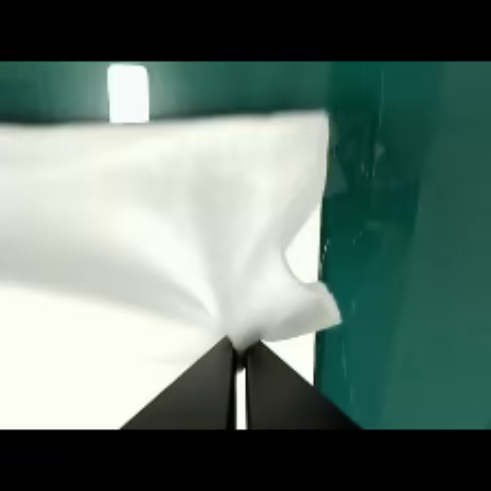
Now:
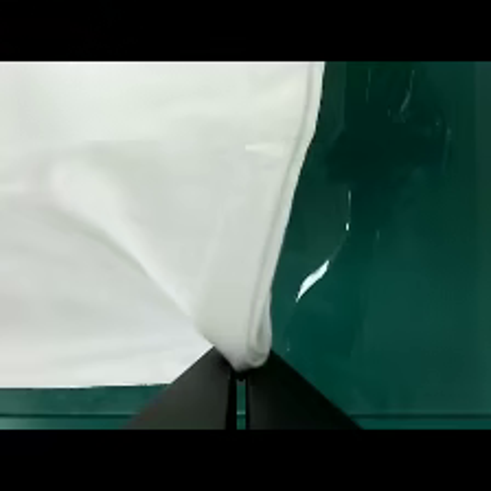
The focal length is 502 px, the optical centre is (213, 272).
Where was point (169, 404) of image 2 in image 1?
on the gripper
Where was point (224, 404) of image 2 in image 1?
on the gripper
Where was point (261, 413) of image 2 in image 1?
on the gripper
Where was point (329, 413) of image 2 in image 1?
on the gripper
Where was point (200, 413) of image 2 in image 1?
on the gripper
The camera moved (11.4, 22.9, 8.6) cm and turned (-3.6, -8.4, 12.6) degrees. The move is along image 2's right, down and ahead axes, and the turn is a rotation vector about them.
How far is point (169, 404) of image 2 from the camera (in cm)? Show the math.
Match in image 1: it moves with the camera, so can't triangulate
Depth by eye ≈ 11.4 cm
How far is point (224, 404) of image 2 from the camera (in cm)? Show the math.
Match in image 1: it moves with the camera, so can't triangulate
Depth by eye ≈ 11.5 cm
